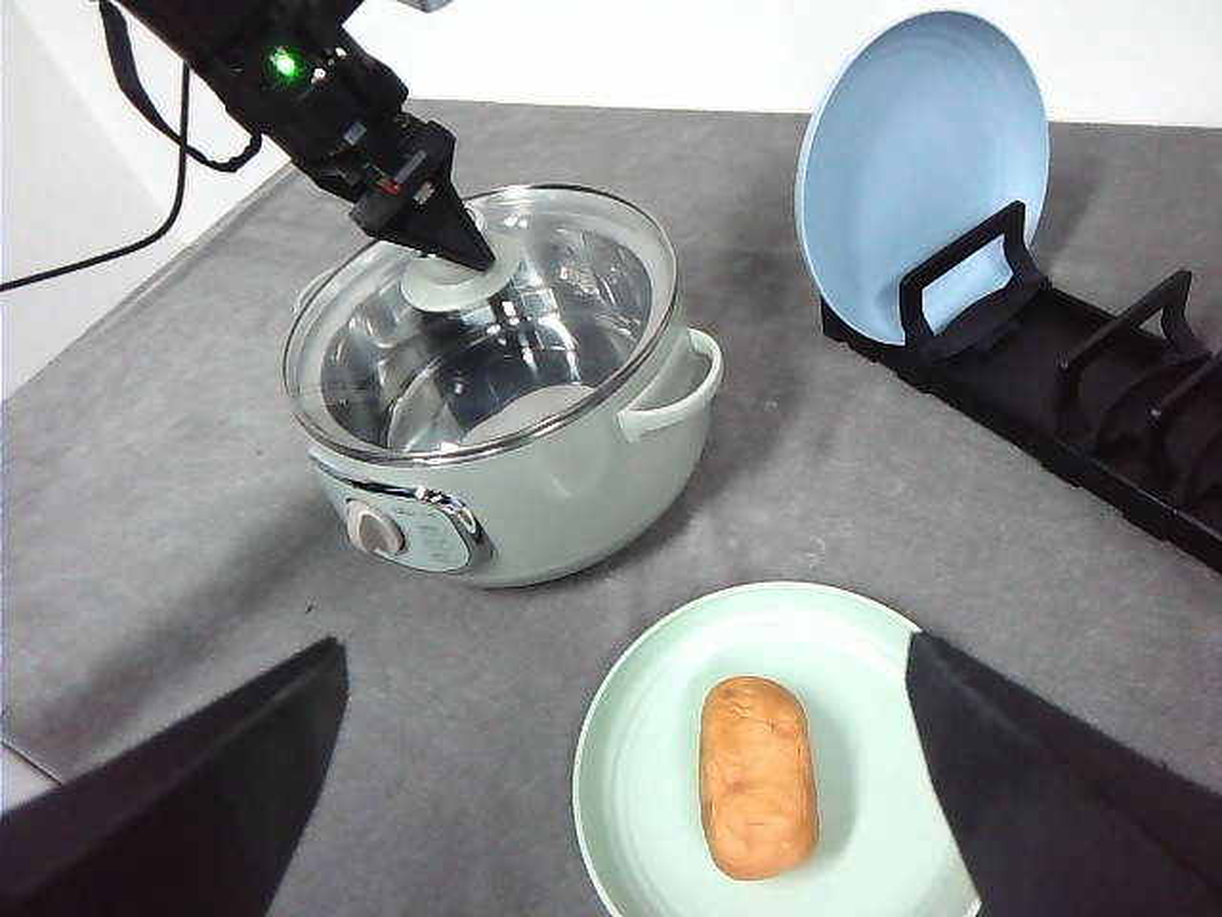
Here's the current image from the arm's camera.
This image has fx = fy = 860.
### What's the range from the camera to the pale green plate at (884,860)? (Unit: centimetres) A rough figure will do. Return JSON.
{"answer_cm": 39}

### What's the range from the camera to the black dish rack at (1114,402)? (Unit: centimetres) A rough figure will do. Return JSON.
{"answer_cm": 50}

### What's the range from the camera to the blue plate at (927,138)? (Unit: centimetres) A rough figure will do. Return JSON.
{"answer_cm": 56}

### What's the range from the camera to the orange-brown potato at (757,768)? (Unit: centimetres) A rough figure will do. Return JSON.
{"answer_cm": 38}

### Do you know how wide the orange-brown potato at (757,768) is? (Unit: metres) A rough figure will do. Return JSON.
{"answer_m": 0.05}

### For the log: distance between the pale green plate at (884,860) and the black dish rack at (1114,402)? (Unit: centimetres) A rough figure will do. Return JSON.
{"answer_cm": 29}

